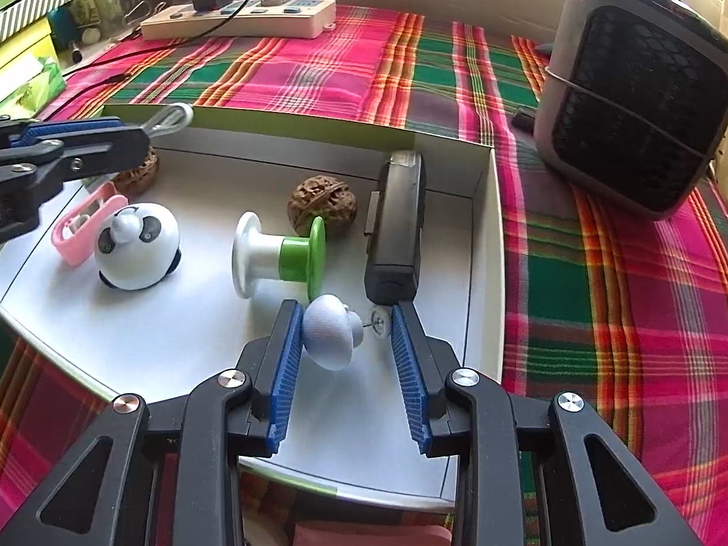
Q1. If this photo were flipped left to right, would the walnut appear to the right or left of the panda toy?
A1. left

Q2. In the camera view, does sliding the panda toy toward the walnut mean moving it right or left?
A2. right

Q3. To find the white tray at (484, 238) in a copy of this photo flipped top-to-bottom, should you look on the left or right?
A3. right

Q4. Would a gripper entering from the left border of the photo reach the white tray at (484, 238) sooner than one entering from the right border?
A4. no

